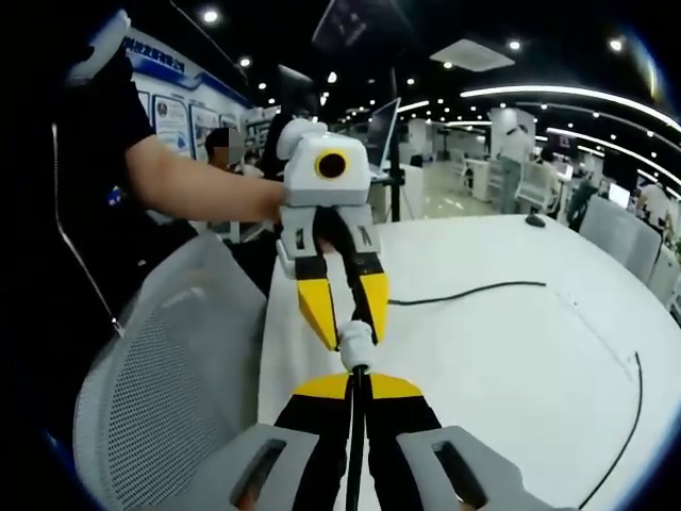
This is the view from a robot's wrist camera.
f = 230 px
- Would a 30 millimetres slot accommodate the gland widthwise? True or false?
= true
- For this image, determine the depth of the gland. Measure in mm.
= 123
